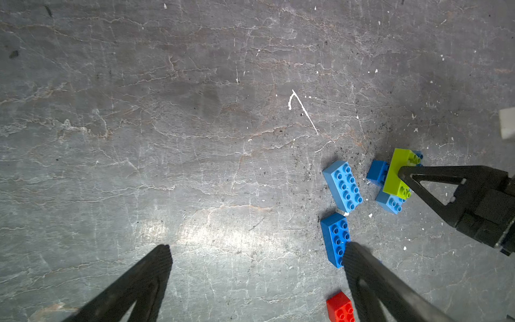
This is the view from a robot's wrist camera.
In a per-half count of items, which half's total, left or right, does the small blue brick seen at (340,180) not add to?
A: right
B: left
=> B
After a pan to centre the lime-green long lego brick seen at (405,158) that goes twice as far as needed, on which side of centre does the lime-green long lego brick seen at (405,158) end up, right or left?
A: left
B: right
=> A
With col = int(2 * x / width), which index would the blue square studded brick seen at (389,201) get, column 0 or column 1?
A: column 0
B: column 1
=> B
